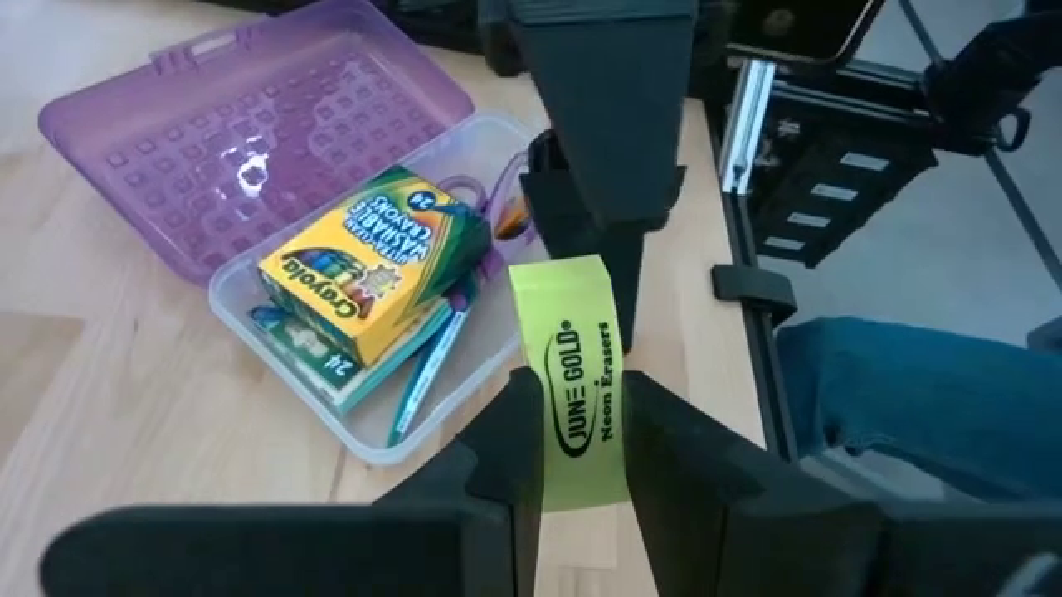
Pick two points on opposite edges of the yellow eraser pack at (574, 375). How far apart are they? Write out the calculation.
Actual size ≈ 4.9 cm
Opposite edges: (558, 259), (593, 506)
Size in the image = √((593 − 558)² + (506 − 259)²) = 249 px
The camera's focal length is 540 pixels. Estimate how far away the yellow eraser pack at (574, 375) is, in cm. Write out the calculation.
Distance = focal length × actual size ÷ size in the image = 540 × 4.9 ÷ 249 = 10.6 cm
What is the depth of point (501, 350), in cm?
28.4
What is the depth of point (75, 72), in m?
0.363
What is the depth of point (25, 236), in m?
0.293
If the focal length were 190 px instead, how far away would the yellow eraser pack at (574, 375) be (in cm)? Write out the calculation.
Distance = focal length × actual size ÷ size in the image = 190 × 4.9 ÷ 249 = 3.7 cm
